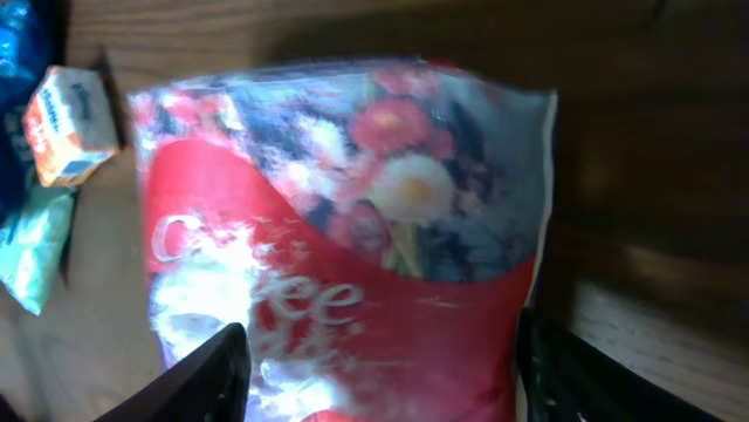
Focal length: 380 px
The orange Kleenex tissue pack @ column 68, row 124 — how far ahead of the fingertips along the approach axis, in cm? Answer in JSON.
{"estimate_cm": 14}
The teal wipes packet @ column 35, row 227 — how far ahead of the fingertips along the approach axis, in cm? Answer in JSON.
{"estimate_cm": 18}
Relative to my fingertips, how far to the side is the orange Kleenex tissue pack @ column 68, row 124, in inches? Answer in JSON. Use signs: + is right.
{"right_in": -7}
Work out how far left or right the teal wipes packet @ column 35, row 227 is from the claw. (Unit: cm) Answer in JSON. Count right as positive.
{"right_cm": -25}
